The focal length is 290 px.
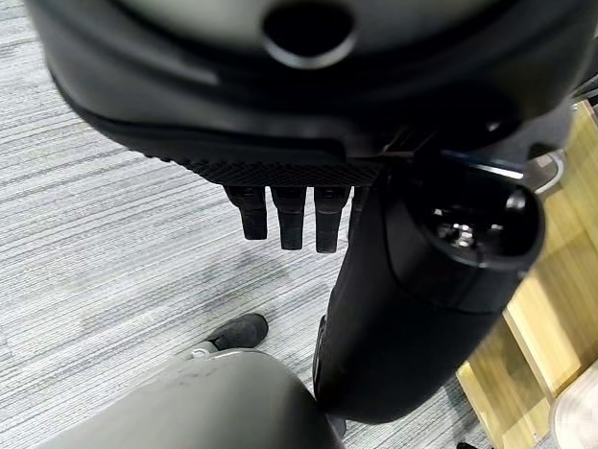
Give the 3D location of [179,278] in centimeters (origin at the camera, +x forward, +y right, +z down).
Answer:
(54.2, -21.5, 9.9)

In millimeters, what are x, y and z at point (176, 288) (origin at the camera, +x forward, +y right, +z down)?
(538, -221, 116)

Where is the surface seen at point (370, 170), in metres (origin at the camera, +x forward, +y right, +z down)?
(0.078, 0.019, -0.015)

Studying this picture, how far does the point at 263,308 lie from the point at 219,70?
1.787 ft

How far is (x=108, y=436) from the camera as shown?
8.6 cm

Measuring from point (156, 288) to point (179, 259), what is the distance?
0.204 feet

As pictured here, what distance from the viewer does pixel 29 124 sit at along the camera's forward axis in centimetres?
54.4

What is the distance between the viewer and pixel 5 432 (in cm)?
46.4

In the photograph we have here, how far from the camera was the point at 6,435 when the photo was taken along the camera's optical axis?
1.520 ft

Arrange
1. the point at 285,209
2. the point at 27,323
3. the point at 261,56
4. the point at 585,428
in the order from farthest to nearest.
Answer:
the point at 27,323 > the point at 585,428 > the point at 285,209 > the point at 261,56

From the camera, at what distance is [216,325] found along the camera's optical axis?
53.7 cm

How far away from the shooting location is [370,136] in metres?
0.056

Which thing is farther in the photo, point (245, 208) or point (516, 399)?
point (516, 399)

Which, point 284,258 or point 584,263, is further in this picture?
point 284,258

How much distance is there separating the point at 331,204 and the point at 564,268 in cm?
44.9

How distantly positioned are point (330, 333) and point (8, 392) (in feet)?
2.198

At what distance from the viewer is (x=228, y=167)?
0.268 feet

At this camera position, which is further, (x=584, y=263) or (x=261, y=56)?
(x=584, y=263)

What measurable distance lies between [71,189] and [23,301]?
0.200 metres

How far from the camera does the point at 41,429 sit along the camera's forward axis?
474 millimetres

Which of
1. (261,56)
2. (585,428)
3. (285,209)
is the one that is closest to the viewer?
(261,56)

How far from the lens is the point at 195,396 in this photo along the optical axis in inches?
3.58

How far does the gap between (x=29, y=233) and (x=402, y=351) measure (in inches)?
26.02
